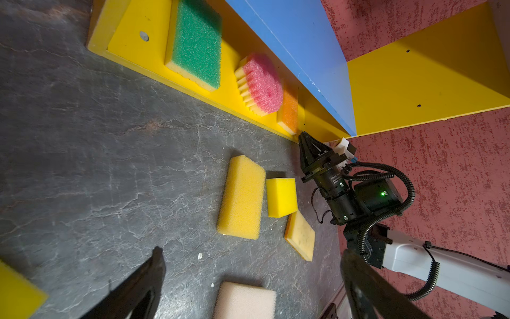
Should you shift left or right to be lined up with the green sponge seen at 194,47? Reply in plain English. The lateral correction needed for the green sponge seen at 194,47 is to the left.
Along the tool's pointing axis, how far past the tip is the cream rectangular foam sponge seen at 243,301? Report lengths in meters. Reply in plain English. The axial distance from the jaws to the cream rectangular foam sponge seen at 243,301 is 0.076 m.
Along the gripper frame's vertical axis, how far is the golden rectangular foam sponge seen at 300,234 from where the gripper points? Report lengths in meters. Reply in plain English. For the arm to point straight at the golden rectangular foam sponge seen at 300,234, its up/down shift in the end effector's frame is 0.239 m down.
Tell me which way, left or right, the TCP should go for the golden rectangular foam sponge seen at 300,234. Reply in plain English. To bring the tool in line with the golden rectangular foam sponge seen at 300,234, nudge it right.
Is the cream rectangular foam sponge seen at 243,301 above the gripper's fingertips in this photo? Nope.
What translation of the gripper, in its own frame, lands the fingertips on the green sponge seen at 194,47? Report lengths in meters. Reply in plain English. The fingertips will meet the green sponge seen at 194,47 after a gripper-frame move of 0.072 m left, 0.104 m up and 0.203 m forward.
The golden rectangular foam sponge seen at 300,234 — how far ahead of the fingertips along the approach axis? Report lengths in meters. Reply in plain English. Along the tool axis, the golden rectangular foam sponge seen at 300,234 sits beyond the tool tip by 0.231 m.
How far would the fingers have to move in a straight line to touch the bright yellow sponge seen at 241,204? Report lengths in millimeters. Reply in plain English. The bright yellow sponge seen at 241,204 sits 175 mm from the gripper's fingertips.
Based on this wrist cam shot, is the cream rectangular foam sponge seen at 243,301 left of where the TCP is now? yep
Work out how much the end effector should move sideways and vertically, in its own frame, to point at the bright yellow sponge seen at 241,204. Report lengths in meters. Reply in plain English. In the gripper's frame, pointing the fingers straight at the bright yellow sponge seen at 241,204 calls for a shift of 0.014 m left and 0.090 m down.
